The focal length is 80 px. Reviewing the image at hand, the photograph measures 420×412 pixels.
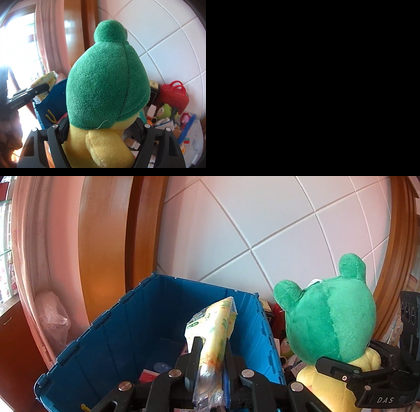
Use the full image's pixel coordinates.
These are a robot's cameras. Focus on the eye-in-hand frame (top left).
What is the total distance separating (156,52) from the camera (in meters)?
0.472

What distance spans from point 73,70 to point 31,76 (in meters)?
1.854

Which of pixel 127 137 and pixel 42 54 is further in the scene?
pixel 42 54

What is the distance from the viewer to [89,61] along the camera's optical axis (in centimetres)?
6.9

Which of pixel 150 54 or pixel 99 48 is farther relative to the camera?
pixel 150 54

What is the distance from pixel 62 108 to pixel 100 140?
1.580 ft

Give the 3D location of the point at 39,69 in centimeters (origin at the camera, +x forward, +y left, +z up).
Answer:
(134.2, 133.4, 40.5)

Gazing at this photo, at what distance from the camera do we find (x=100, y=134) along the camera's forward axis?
0.065m

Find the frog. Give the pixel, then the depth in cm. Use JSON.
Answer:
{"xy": [108, 82], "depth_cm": 6.5}

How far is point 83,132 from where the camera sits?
0.069 metres

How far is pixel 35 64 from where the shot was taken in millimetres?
1218

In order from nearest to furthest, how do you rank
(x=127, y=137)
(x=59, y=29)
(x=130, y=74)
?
(x=130, y=74)
(x=127, y=137)
(x=59, y=29)

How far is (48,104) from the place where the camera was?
15.38 inches

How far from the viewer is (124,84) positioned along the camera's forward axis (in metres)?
0.063

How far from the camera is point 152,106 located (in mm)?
451

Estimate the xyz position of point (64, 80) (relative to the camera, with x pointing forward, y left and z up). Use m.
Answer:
(0.462, 0.220, 0.045)

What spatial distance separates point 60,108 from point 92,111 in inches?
18.69

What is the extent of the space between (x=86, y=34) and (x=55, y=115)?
70.8 cm
